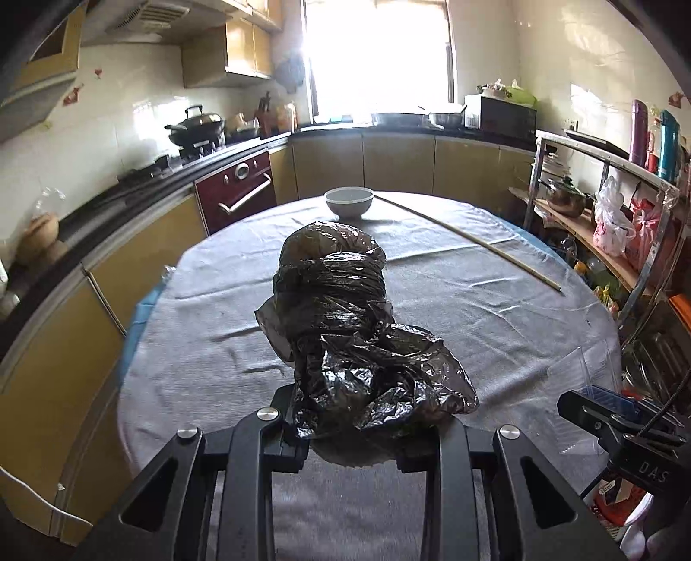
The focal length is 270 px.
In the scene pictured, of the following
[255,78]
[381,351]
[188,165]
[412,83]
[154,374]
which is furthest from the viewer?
[412,83]

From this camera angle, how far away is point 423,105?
148.3 cm

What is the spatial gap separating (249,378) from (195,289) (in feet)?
0.795

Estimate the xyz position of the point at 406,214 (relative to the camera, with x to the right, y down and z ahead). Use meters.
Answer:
(0.151, -0.202, 0.618)

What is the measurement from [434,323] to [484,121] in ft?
5.464

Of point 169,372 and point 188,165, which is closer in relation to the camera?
point 169,372

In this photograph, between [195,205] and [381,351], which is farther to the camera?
[195,205]

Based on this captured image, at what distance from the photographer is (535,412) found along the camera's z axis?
21.2 centimetres

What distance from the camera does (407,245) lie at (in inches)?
19.51

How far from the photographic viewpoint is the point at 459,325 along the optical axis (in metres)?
0.326

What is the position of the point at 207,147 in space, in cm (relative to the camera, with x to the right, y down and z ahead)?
(-56.5, -61.8, 86.4)

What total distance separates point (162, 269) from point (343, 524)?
0.659m

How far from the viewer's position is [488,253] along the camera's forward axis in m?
0.465

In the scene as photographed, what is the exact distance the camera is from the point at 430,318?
1.117 feet

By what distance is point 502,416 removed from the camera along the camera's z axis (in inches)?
8.62

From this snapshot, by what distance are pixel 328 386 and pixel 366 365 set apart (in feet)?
0.052

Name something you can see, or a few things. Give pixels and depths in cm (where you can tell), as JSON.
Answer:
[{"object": "crumpled black plastic bag", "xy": [341, 328], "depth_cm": 10.0}, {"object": "white bowl", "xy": [349, 202]}, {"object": "tray", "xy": [579, 371]}, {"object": "long thin wooden stick", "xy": [504, 255], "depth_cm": 45.2}, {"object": "metal shelf rack", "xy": [610, 156]}, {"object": "grey-clothed table", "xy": [497, 311], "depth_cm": 34.0}]

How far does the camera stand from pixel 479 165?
1309mm
